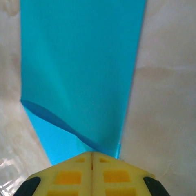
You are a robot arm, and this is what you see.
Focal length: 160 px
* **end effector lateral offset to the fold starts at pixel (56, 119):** 2.6 cm left
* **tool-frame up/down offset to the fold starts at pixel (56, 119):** 0.7 cm up
